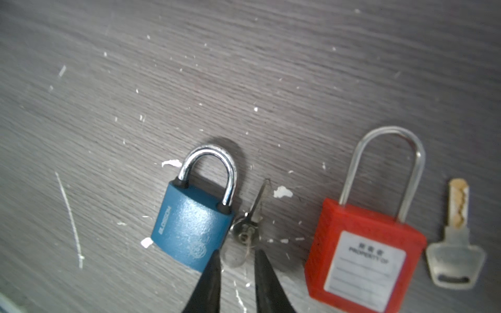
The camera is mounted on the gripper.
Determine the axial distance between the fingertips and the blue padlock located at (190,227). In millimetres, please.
14 millimetres.
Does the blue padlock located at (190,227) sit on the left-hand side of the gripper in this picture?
Yes.
